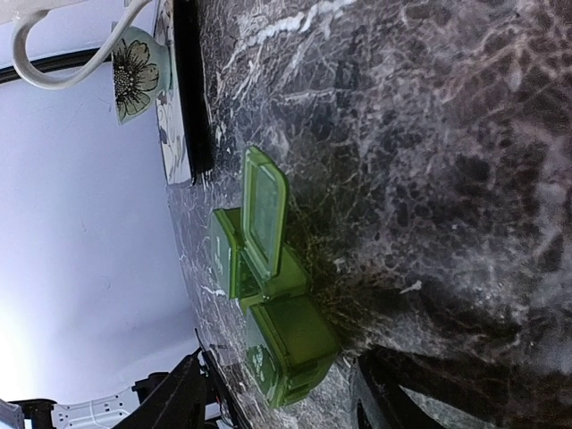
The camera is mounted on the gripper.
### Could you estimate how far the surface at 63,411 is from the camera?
38.5 cm

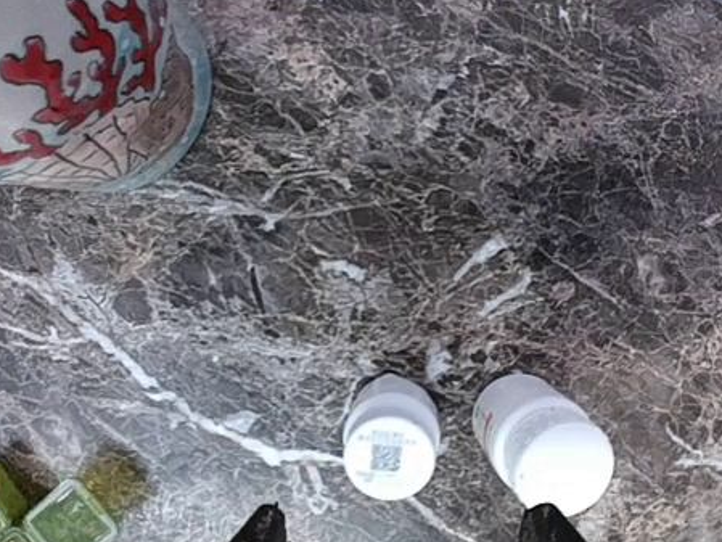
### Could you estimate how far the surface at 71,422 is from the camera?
19.8 cm

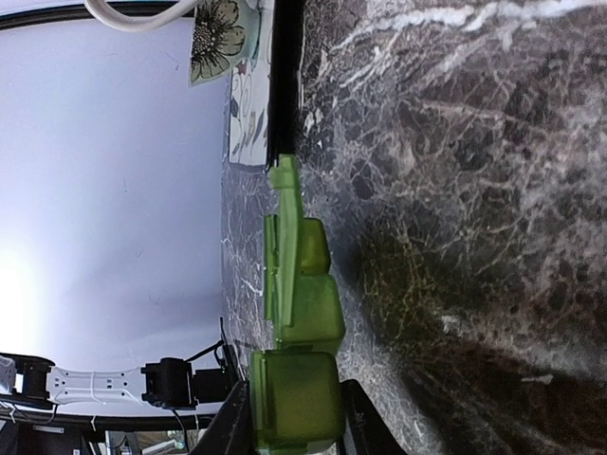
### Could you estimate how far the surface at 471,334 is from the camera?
7.1 cm

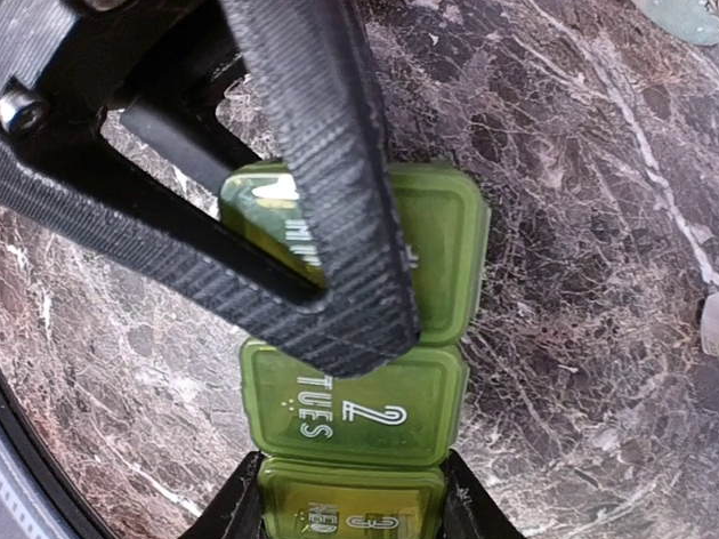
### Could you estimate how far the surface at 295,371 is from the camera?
7.2 cm

